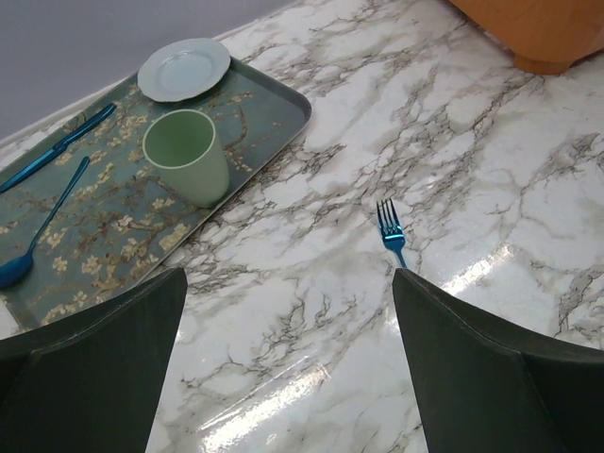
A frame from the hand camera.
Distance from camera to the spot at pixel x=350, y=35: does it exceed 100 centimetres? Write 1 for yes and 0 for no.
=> 0
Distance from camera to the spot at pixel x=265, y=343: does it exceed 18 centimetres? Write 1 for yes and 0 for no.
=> 1
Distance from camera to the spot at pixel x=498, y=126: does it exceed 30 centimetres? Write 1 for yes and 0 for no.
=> 1
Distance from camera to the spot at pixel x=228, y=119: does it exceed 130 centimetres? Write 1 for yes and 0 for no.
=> 0
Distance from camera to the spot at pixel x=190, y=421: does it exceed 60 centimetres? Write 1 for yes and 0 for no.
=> 0
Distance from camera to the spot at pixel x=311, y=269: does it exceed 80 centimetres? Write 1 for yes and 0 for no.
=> 0
